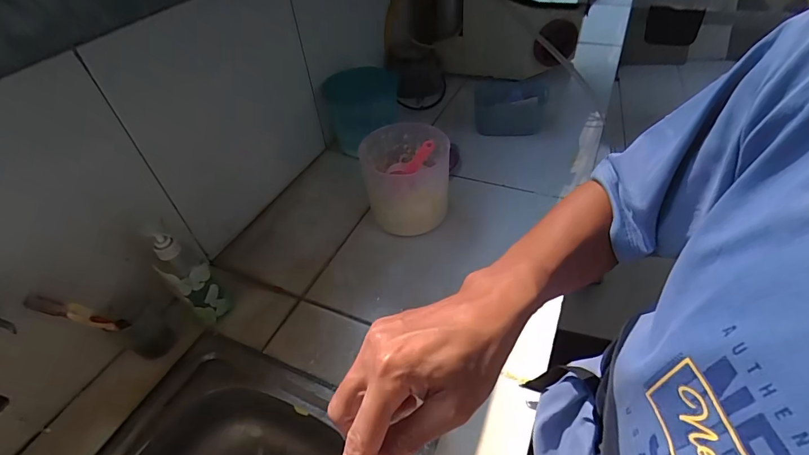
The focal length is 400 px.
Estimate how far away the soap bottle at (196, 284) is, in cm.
62.4
